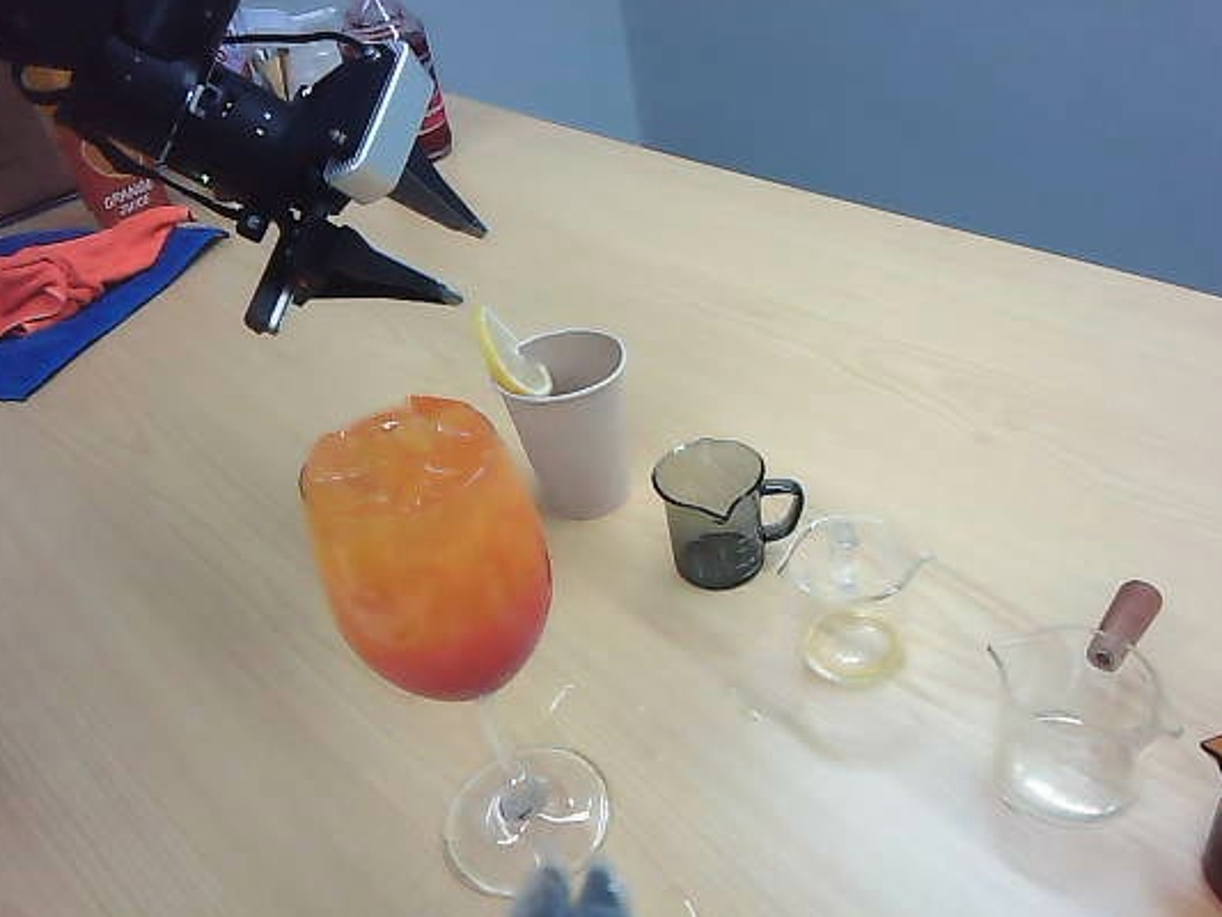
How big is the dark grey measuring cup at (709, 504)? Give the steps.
True size ≈ 7.2 cm
Opposite edges: (658, 462), (762, 548)
Size in the image = √((762 − 658)² + (548 − 462)²) = 135 px
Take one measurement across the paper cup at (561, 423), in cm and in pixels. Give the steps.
True size ≈ 11.1 cm
Opposite edges: (559, 331), (563, 516)
Size in the image = √((563 − 559)² + (516 − 331)²) = 185 px
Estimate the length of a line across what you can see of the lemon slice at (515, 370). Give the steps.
True size ≈ 5.0 cm
Opposite edges: (476, 328), (539, 395)
Size in the image = √((539 − 476)² + (395 − 328)²) = 92 px
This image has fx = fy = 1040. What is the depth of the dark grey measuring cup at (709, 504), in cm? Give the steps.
Depth = focal length × true size / size in the image = 1040 × 7.2 / 135 = 55.5 cm
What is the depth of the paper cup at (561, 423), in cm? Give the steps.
Depth = focal length × true size / size in the image = 1040 × 11.1 / 185 = 62.4 cm
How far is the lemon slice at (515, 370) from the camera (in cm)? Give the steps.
Depth = focal length × true size / size in the image = 1040 × 5.0 / 92 = 56.5 cm
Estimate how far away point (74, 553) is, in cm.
66.1
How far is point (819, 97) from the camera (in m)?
1.803
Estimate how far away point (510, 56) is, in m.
1.890
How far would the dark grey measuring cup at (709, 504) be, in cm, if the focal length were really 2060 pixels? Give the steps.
Depth = focal length × true size / size in the image = 2060 × 7.2 / 135 = 109.9 cm
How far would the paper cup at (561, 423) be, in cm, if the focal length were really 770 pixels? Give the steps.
Depth = focal length × true size / size in the image = 770 × 11.1 / 185 = 46.2 cm
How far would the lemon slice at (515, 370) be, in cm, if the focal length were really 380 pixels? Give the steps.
Depth = focal length × true size / size in the image = 380 × 5.0 / 92 = 20.7 cm
